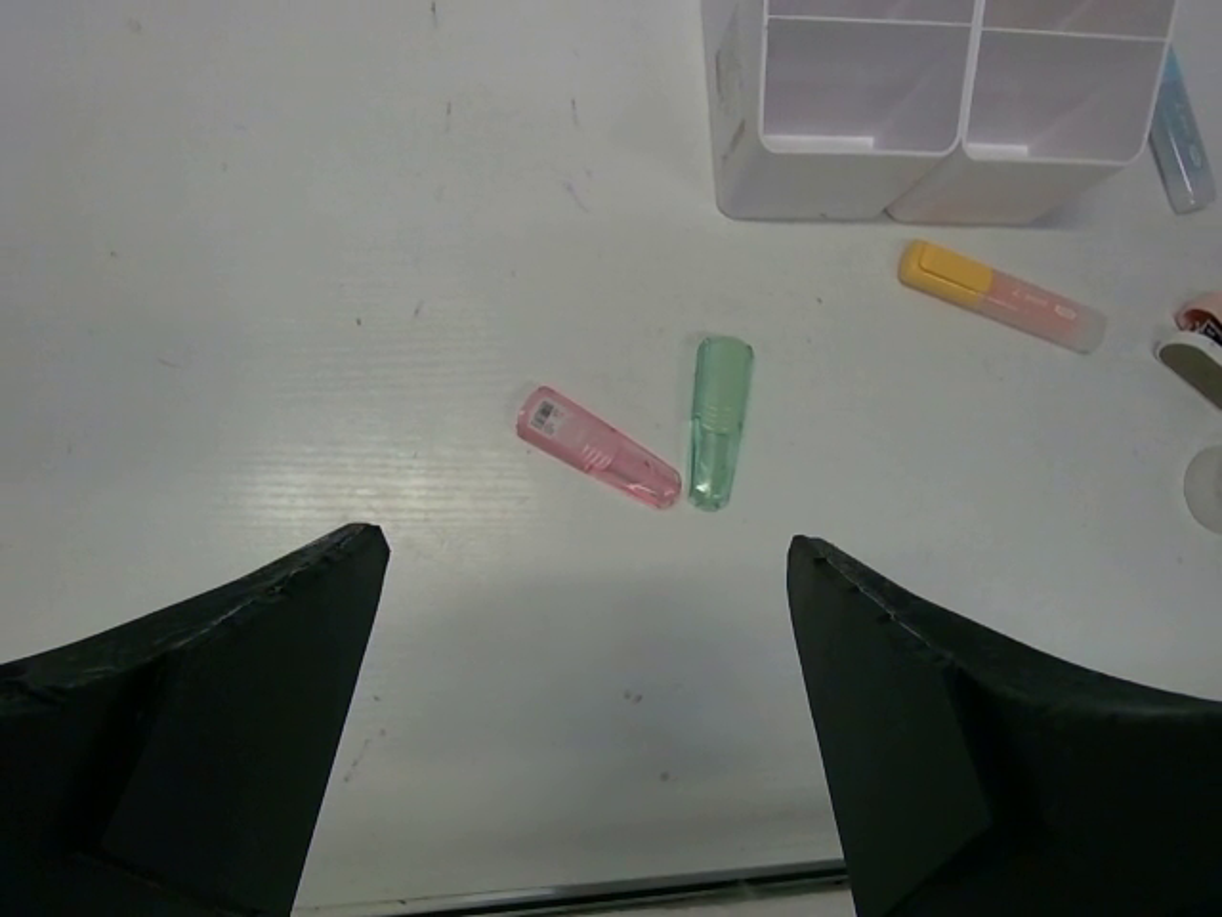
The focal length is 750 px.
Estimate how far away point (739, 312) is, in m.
0.39
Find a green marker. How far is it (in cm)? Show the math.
Position in the image: (720, 421)
Edges: (710, 511), (726, 336)
Apparent size = sqrt((726 - 710)^2 + (511 - 336)^2) = 176 px
Real size: about 8.6 cm
Depth = focal length * real size / apparent size = 750 * 8.6 / 176 = 36.6 cm
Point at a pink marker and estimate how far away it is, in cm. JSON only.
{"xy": [598, 446], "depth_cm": 35.5}
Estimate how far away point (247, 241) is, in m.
0.35
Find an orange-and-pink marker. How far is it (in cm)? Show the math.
Position in the image: (1001, 297)
Edges: (993, 318), (1009, 275)
Apparent size = sqrt((1009 - 993)^2 + (318 - 275)^2) = 46 px
Real size: about 2.3 cm
Depth = focal length * real size / apparent size = 750 * 2.3 / 46 = 37.5 cm
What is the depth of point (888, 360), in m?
0.39
